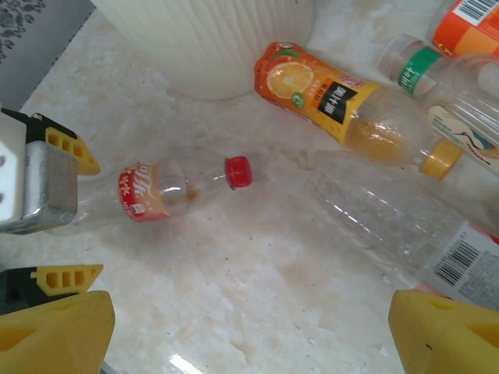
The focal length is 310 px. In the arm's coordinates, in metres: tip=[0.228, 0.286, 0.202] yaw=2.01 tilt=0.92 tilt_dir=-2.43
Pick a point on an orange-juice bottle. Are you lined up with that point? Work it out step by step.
Orange-juice bottle: pixel (371, 118)
Spot straight below the gripper: (325, 318)
Error right in the image: about 0.060 m
Error up in the image: about 0.150 m
Image right, in the arm's axes = (cos(yaw), sin(yaw)) = (cos(2.01), sin(2.01)) = (-0.425, 0.905)
Image up, in the arm's axes = (-sin(yaw), cos(yaw)) = (-0.905, -0.425)
Move = error right * image right + error up * image up = 0.060 * (-0.425, 0.905) + 0.150 * (-0.905, -0.425) = (-0.161, -0.009) m
New position = tip + move = (0.228, 0.286) + (-0.161, -0.009) = (0.067, 0.277) m
Distance to move = sqrt((-0.161)^2 + (-0.009)^2) = 0.161 m
Lined up (within 0.02 m)? 0.161 >= 0.02, so no
